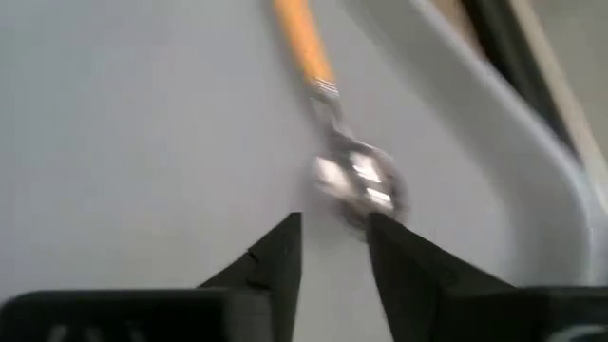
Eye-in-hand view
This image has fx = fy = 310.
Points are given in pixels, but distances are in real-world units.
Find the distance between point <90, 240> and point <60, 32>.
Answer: 5.2 inches.
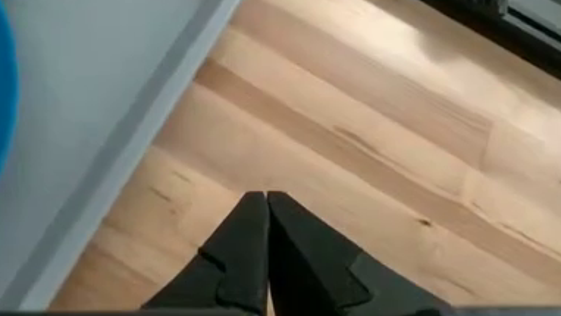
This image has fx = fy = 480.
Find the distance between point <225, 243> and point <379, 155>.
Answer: 8.3 inches.
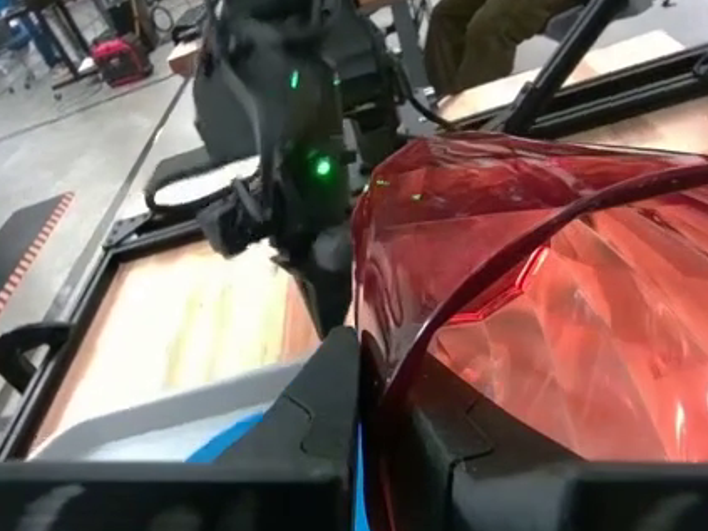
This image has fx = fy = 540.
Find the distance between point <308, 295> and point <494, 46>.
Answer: 60.8 inches.
